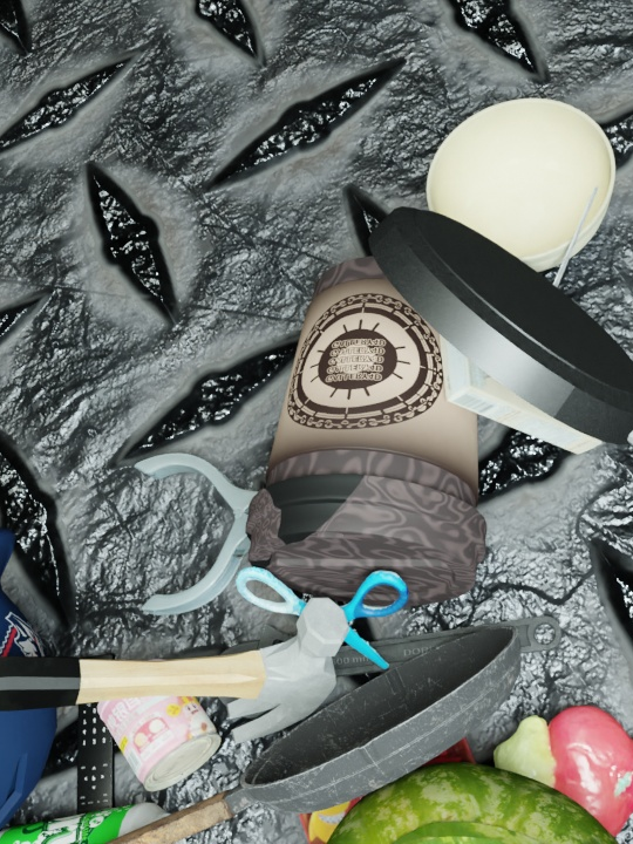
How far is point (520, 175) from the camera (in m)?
0.852
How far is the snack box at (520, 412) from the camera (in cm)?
79.9
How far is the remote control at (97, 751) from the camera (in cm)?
85.5
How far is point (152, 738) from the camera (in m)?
0.783
